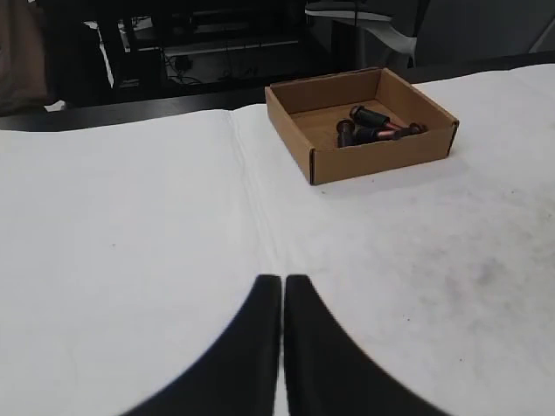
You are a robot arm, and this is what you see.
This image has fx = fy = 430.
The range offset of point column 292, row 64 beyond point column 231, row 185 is 210.5 cm.
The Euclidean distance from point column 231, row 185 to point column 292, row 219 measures 7.8 cm.
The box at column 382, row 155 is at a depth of 40.6 cm.
